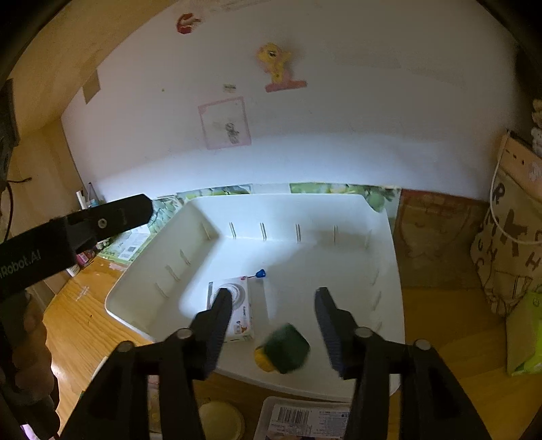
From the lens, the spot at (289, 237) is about 34 cm away.
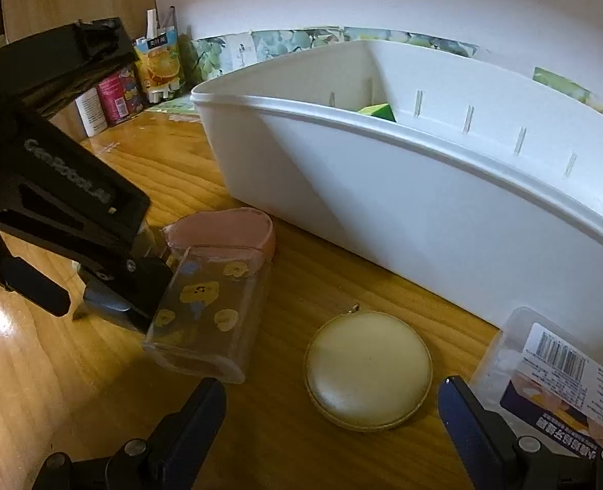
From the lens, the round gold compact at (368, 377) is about 11 cm away.
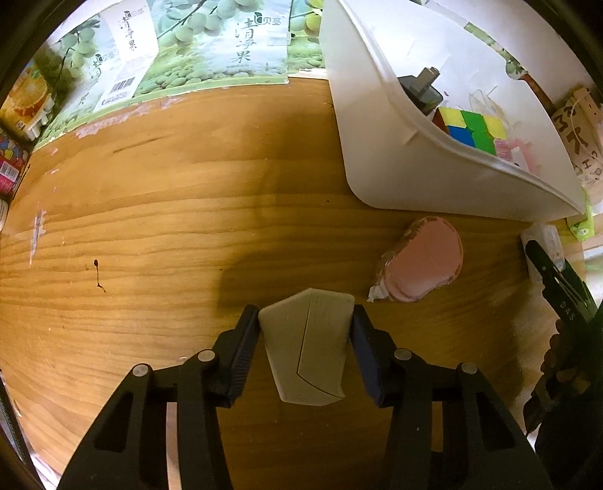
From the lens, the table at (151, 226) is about 13 cm away.
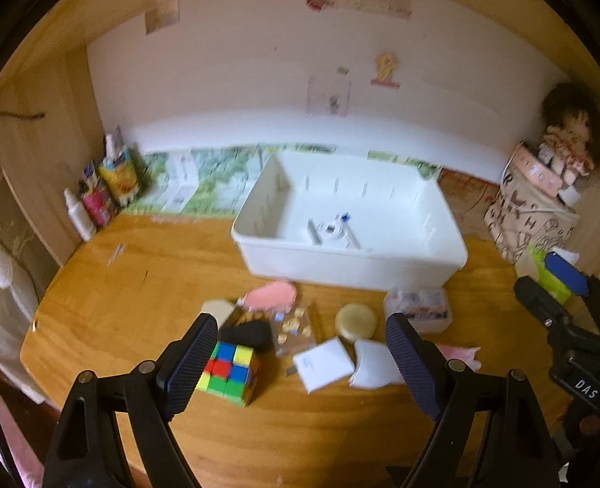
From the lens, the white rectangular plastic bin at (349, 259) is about 29 cm away.
